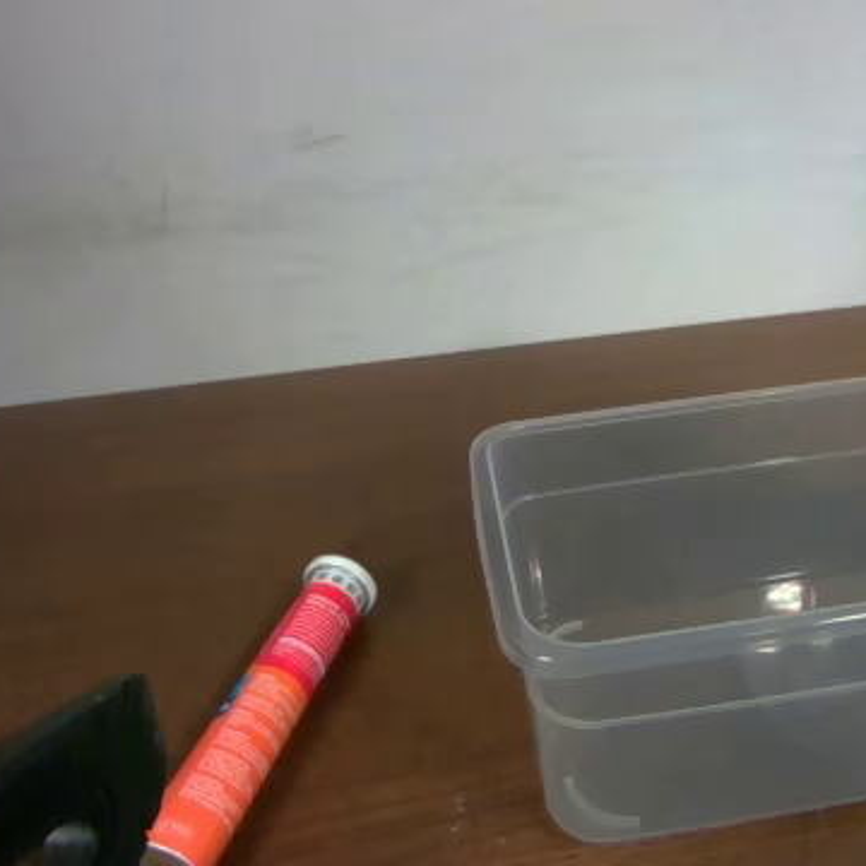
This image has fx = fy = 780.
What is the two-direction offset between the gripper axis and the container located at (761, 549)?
3.9 inches to the right, then 5.3 inches down
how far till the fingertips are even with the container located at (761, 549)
9.1 inches
